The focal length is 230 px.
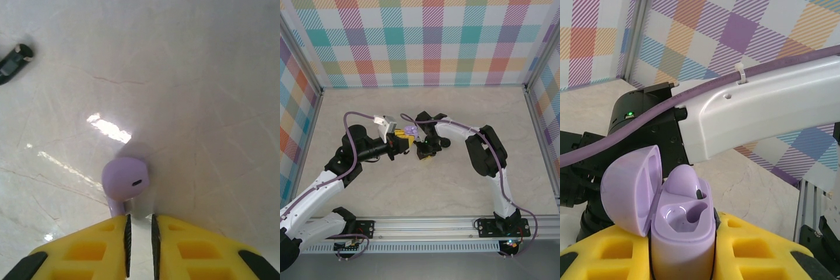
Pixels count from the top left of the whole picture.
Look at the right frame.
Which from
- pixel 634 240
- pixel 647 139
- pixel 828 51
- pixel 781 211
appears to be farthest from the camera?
pixel 781 211

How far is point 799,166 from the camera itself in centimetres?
75.0

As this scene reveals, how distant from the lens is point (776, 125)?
7.68 inches

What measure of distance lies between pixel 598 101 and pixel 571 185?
20.48 inches

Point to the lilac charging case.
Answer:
(680,230)

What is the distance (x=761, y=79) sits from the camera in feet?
0.598

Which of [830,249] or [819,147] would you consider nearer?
[830,249]

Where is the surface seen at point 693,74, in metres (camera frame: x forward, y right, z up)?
(0.788, -0.022, 0.225)

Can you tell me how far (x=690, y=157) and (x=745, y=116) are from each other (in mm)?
54

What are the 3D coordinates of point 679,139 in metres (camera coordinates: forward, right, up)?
(0.173, -0.015, 0.001)

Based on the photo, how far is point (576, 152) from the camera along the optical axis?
14.5 centimetres

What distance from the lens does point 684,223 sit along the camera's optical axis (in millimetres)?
81

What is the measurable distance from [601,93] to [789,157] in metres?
0.629

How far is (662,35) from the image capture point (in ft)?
2.569

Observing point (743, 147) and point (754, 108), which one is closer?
point (754, 108)

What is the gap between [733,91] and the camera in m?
0.179

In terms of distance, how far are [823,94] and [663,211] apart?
6.44 inches

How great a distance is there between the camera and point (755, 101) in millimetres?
177
